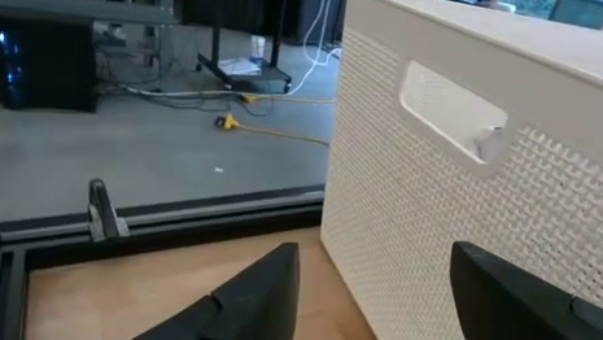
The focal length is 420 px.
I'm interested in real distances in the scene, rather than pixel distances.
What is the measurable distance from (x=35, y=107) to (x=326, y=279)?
105.88 inches

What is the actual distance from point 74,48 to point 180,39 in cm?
102.8

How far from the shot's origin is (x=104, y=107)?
2554 millimetres

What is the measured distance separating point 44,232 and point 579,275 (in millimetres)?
346

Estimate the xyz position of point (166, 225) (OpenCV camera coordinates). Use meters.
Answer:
(-0.110, 0.046, 0.350)

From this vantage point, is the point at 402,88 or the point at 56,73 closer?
the point at 402,88

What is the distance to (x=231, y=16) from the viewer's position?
319.3 centimetres

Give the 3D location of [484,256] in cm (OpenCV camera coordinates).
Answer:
(4.1, 1.9, 9.1)

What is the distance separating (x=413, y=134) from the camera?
9.29 inches

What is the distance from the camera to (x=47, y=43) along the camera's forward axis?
7.854 ft

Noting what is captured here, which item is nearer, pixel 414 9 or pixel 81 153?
pixel 414 9

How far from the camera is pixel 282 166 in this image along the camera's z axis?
7.503 feet

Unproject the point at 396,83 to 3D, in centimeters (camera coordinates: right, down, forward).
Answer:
(5.7, -5.1, 24.9)

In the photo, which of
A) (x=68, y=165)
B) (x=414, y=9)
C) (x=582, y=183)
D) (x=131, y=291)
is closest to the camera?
(x=582, y=183)

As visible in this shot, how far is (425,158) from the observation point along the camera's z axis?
22.7 cm

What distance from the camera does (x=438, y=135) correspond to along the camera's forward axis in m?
0.215

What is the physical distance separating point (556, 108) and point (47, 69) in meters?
2.789

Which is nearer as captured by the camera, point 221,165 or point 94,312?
point 94,312

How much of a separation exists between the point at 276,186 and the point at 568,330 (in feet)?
6.733

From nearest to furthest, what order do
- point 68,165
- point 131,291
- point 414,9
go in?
point 414,9
point 131,291
point 68,165

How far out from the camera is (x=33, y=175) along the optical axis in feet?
6.134

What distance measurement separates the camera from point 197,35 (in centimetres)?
335.0

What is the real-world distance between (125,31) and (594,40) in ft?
10.025
